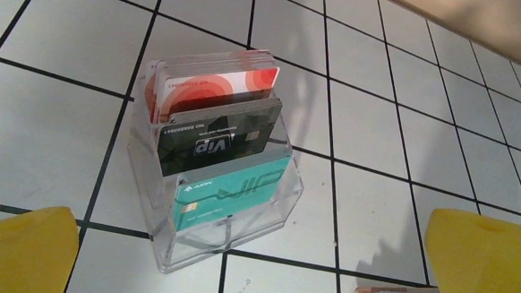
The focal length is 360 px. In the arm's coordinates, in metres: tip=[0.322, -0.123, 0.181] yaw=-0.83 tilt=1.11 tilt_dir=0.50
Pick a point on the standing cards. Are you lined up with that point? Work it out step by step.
Standing cards: at (220, 134)
Going straight down, the gripper lands at: (129, 287)
Offset right in the picture ≈ 0.036 m
Offset up in the picture ≈ 0.091 m
Picture right, in the arm's axes = (cos(yaw), sin(yaw)) = (cos(-0.83), sin(-0.83)) = (0.675, -0.738)
Picture up, in the arm's axes = (-sin(yaw), cos(yaw)) = (0.738, 0.675)
Move = offset right · picture right + offset up · picture up = 0.036 · (0.675, -0.738) + 0.091 · (0.738, 0.675) = (0.091, 0.035) m
Target = tip + move = (0.322, -0.123) + (0.091, 0.035) = (0.413, -0.088) m
Distance to move = √(0.091² + 0.035²) = 0.097 m
Lined up (within 0.02 m)? 0.097 ≥ 0.02, so no
